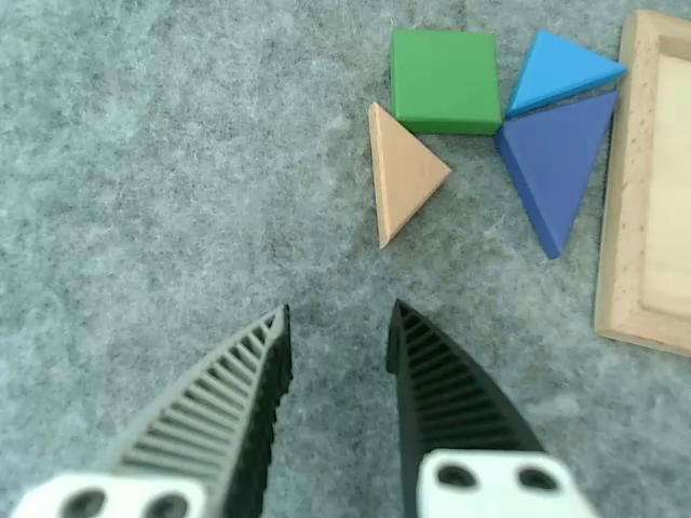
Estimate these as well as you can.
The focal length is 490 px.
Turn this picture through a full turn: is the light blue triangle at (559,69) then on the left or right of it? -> right
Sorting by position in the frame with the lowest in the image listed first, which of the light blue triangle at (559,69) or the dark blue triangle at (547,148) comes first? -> the dark blue triangle
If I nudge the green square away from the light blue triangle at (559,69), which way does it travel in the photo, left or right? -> left
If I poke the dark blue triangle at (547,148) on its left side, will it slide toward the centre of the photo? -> no
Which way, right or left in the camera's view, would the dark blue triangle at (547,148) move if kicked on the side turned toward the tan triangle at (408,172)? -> right
